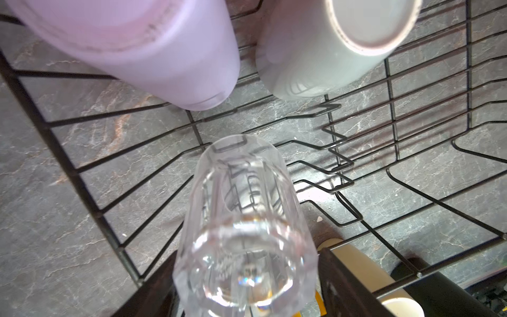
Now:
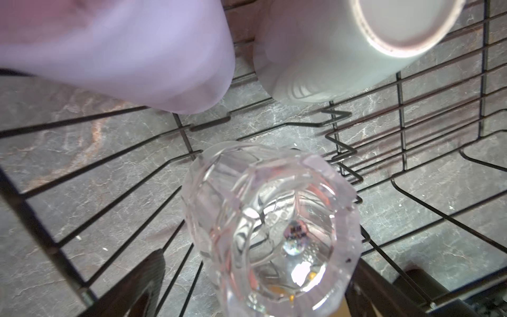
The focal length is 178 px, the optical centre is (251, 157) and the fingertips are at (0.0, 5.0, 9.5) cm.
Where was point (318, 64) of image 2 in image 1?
[309, 62]
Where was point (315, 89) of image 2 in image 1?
[310, 84]
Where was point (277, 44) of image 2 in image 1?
[276, 47]
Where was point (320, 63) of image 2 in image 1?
[310, 62]
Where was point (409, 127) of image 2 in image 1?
[400, 120]
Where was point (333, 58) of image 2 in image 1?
[320, 58]
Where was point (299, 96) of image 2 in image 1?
[297, 91]
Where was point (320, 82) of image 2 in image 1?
[314, 78]
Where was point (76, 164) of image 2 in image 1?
[101, 157]
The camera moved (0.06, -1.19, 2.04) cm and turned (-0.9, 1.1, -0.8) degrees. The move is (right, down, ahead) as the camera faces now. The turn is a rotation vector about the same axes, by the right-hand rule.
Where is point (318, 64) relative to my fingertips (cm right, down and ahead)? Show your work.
Same point in image 1: (309, 62)
Lens distortion: small
With the camera's turn undone = (309, 62) rotated by (0.9, -1.1, 0.8) degrees = (307, 60)
Shift in x = 307 - 318 = -11 px
Pixels from centre = 307 - 251 = 56 px
Depth = (focal length * move right - pixels from centre * move ahead) / shift = (178 * 0.06 - 56 * 2.04) / (-11) = (10.68 - 114.24) / (-11) = -103.56 / (-11) = 9.4 cm
Right of the camera ≈ 3.5 cm
Down from the camera ≈ -4.6 cm
From the fingertips = (right, down, depth) - fingertips = (3.5, -4.6, 9.4) - (0.0, 5.0, 9.5) = (3.5, -9.6, -0.1) cm
If I closed now, would that point be between the fingertips? no
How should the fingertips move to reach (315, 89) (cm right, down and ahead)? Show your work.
Same point in image 1: (310, 84)
Lens distortion: small
With the camera's turn undone = (310, 84) rotated by (0.9, -1.1, 0.8) degrees = (308, 82)
Shift in x = 308 - 315 = -7 px, too small to triangulate
Depth ≈ 11.0 cm
Right of the camera ≈ 4.0 cm
Down from the camera ≈ -3.9 cm
From the fingertips = (right, down, depth) - fingertips = (4.0, -3.9, 11.0) - (0.0, 5.0, 9.5) = (4.0, -8.9, 1.5) cm
If I closed now, would that point be between the fingertips? no
